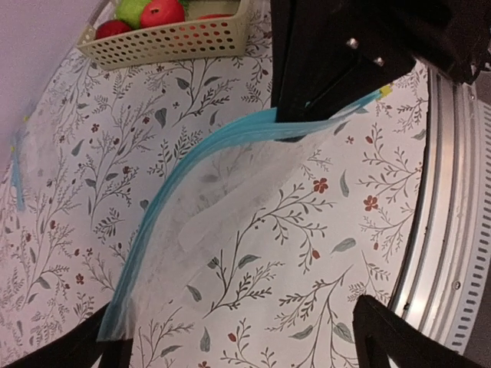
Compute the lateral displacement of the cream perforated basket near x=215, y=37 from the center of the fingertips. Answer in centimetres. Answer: 3.9 cm to the left.
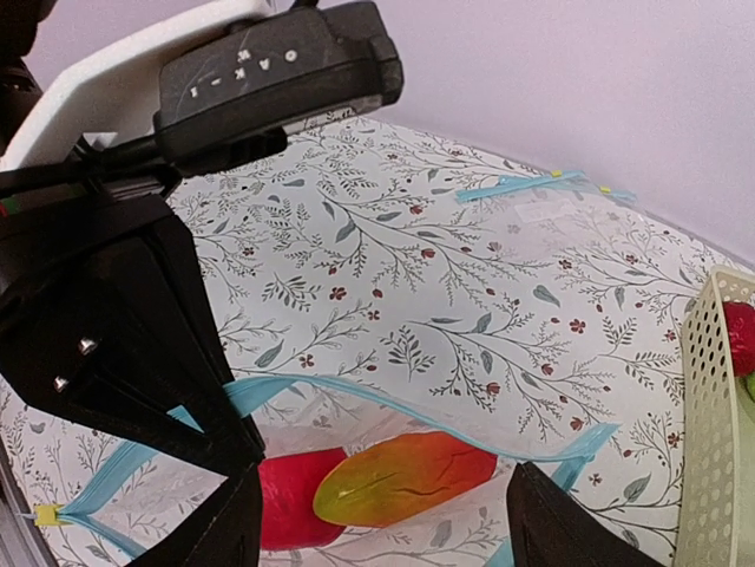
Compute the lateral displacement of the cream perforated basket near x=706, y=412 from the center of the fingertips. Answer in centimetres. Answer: 26.2 cm to the right.
